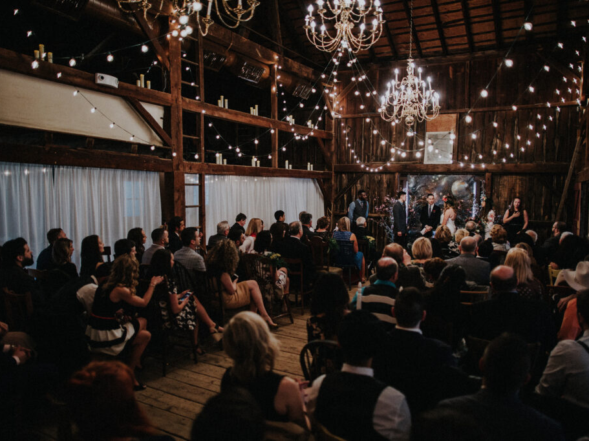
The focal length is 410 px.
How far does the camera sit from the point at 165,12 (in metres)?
6.83

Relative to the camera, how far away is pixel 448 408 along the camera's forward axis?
1.60 meters

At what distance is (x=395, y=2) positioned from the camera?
9.49m

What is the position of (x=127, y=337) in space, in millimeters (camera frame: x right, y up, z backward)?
(-1484, -1042, -3642)

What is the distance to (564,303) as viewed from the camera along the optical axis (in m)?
3.36

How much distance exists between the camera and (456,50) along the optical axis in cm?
1051

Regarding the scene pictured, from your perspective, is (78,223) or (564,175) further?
(564,175)

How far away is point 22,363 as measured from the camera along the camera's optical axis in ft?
10.0

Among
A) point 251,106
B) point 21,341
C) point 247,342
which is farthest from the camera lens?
point 251,106

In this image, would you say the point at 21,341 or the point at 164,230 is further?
the point at 164,230

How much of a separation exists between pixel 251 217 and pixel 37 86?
5173 mm

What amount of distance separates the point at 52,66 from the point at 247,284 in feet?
12.7

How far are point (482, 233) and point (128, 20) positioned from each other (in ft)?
26.4

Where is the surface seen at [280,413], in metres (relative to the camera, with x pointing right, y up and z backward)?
(-0.06, -0.93, -1.95)

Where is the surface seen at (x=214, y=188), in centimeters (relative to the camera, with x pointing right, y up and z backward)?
(-170, 69, -866)

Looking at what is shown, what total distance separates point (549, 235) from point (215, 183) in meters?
7.87

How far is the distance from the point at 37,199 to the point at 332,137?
8.28 metres

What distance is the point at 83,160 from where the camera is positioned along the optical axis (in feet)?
19.3

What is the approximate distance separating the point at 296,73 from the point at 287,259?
21.4 ft

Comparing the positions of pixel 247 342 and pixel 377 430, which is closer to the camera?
pixel 377 430

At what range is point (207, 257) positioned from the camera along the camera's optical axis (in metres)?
4.65

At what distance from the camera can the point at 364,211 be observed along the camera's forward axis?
410 inches

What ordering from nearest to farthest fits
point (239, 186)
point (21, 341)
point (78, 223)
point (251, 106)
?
point (21, 341)
point (78, 223)
point (239, 186)
point (251, 106)
